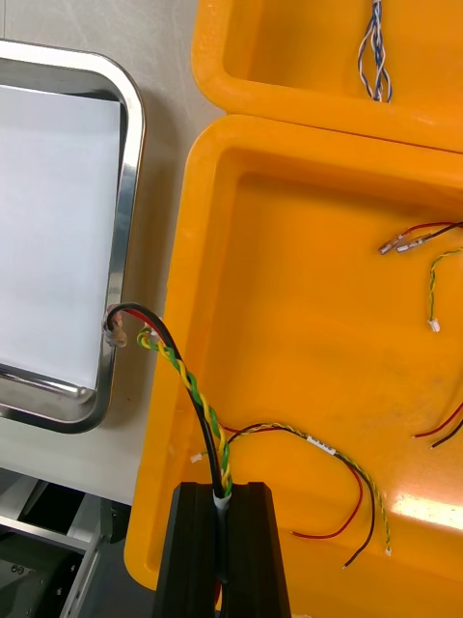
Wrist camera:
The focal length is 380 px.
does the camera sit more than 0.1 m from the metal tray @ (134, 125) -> yes
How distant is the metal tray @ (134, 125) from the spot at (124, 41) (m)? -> 0.070 m
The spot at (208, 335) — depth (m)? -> 0.280 m
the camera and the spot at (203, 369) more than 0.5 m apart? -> no
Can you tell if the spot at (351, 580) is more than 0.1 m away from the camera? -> yes
